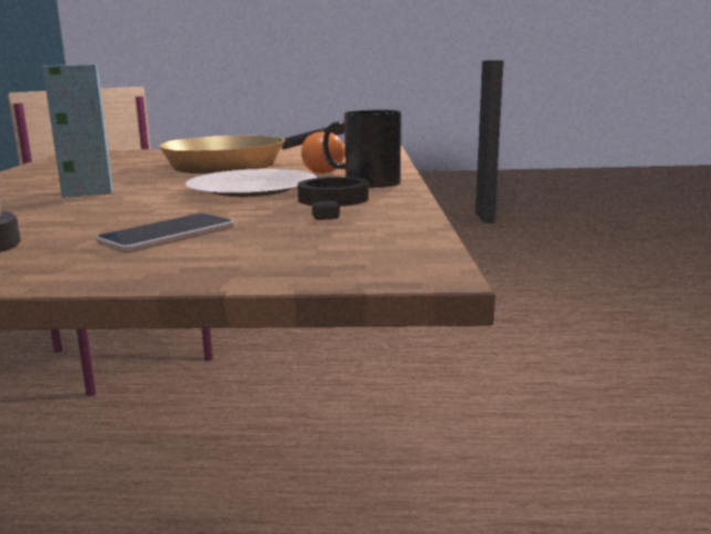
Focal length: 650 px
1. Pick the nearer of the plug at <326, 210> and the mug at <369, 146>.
the plug
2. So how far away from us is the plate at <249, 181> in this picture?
1.038 m
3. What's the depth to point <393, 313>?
0.542 m
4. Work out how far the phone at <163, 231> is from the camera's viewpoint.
0.714 m
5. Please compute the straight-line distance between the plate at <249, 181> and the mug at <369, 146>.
0.209 m
